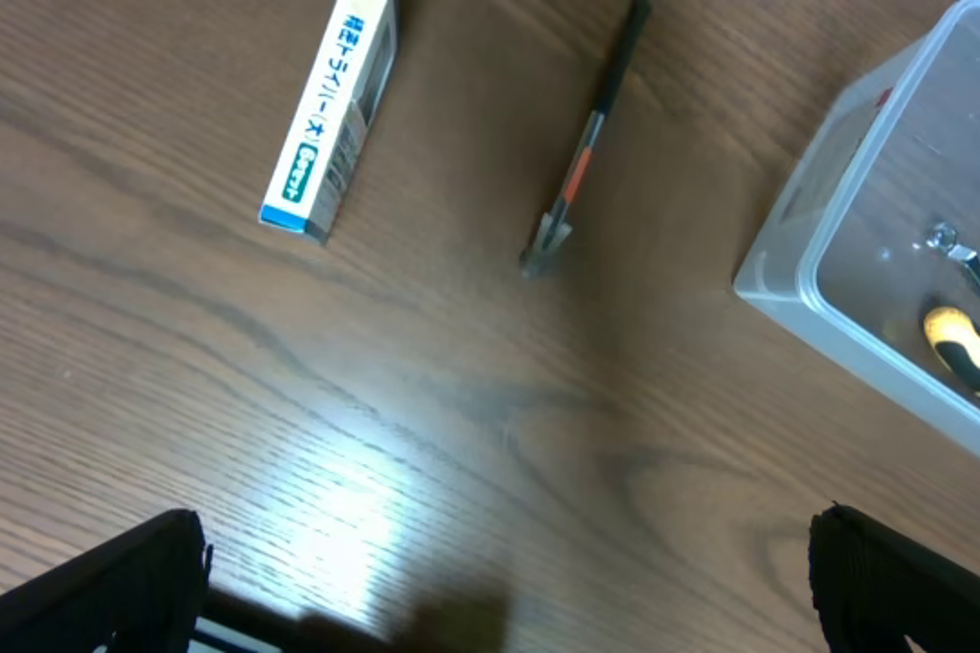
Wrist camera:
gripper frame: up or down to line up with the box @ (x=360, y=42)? up
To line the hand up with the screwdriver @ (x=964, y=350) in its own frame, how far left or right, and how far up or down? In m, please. right: 0.289, then down: 0.110
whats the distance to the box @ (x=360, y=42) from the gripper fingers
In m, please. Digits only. 0.256
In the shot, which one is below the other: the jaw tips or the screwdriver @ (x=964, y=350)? the jaw tips
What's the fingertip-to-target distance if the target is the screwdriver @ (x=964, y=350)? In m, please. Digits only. 0.409
